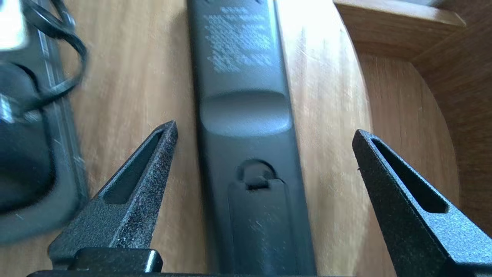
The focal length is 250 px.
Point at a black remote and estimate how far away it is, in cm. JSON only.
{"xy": [260, 242], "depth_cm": 9.9}
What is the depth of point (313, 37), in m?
0.14
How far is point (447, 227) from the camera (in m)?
0.07
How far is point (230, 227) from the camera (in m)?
0.10
